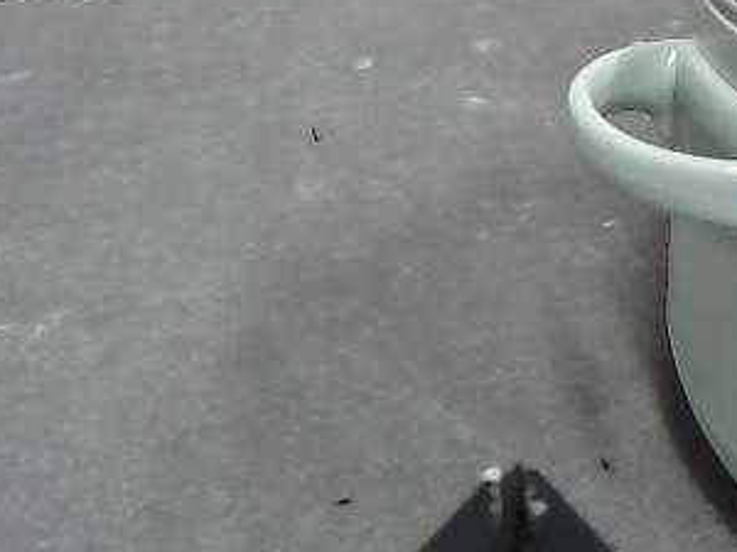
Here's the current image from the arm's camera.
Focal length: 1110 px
| greater camera distance (point column 711, row 415, point column 389, row 123) | point column 389, row 123 |
| depth separation point column 163, row 511 to point column 8, row 327 (millimetres) | 93 |
| more remote of point column 47, row 278 and point column 470, row 489 | point column 47, row 278 |
